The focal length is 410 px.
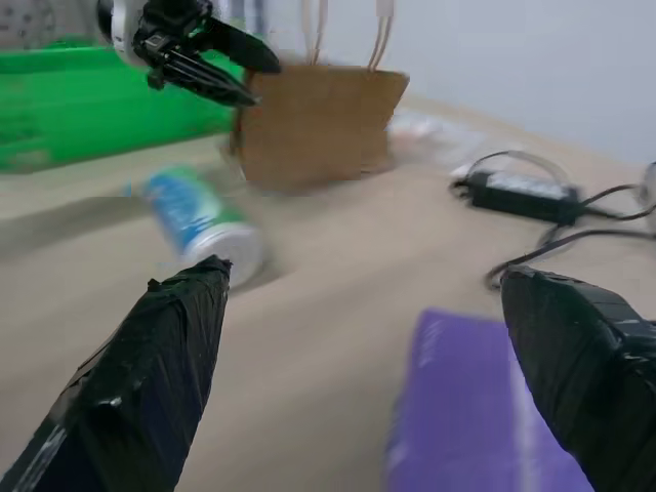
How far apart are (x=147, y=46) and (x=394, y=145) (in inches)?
12.60

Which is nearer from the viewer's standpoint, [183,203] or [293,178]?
[183,203]

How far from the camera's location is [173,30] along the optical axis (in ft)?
1.006

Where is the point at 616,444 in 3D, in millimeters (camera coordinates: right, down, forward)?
(45, 30, 61)

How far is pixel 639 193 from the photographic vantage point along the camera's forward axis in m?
0.417

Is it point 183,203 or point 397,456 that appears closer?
point 397,456

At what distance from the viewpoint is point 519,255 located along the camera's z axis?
0.333 metres

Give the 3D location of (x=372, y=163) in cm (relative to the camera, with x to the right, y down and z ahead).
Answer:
(5.6, -9.4, 46.2)

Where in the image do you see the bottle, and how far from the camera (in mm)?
(201, 222), 278 mm

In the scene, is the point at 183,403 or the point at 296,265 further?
the point at 296,265

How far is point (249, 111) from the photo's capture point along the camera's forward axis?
1.156 ft

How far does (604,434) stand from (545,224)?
1.164 feet

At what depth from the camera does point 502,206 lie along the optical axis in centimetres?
38.9

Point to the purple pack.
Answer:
(482, 420)

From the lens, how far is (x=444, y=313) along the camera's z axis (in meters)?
0.187

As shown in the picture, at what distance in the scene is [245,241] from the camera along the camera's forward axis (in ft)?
0.919

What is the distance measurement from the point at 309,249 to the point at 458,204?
0.564 ft

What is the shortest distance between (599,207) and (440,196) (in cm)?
15.3

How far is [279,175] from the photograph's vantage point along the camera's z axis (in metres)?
0.402
